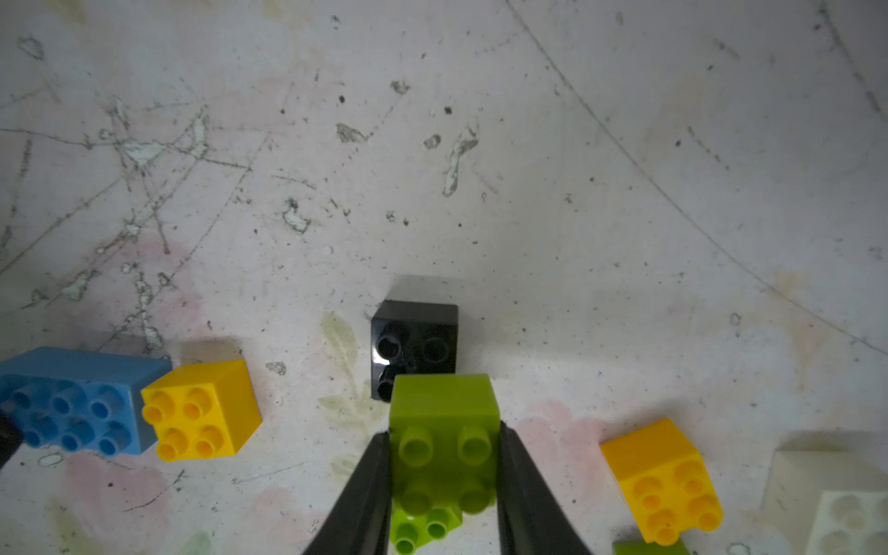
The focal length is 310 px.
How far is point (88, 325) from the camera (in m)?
0.142
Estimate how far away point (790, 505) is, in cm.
14.1
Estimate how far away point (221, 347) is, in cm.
14.0
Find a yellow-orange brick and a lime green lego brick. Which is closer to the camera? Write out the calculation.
Yellow-orange brick: pixel (655, 463), depth ~ 12.2 cm
Lime green lego brick: pixel (445, 409), depth ~ 9.0 cm
Compare the depths: 9.0 < 12.2
Closer to the camera: lime green lego brick
